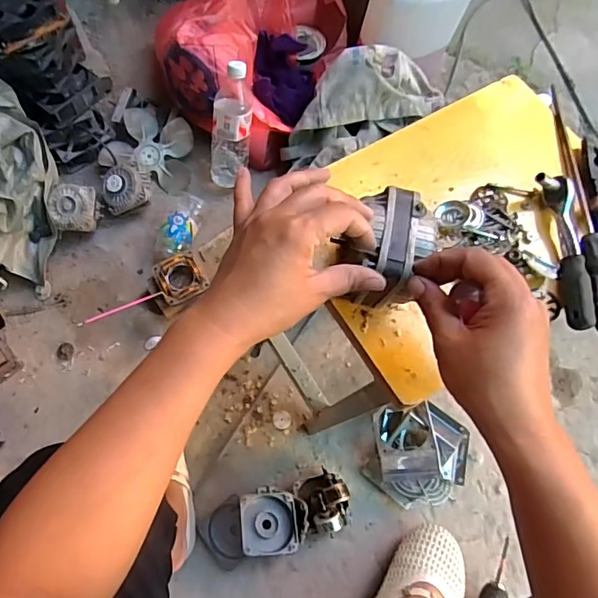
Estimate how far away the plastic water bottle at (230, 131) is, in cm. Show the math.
Edge pixels: (235, 59), (228, 188)
Physical span ≈ 23.9 cm
Span in the image = √((235 - 228)² + (188 - 59)²) = 129 px
Focal length ≈ 490 px
Depth = focal length · physical span / span in the image = 490 · 23.9 / 129 = 90.8 cm
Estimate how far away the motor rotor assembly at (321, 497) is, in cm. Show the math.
Edge pixels: (322, 467), (321, 533)
Physical span ≈ 10.4 cm
Span in the image = √((322 - 321)² + (533 - 467)²) = 66 px
Depth = focal length · physical span / span in the image = 490 · 10.4 / 66 = 77.2 cm
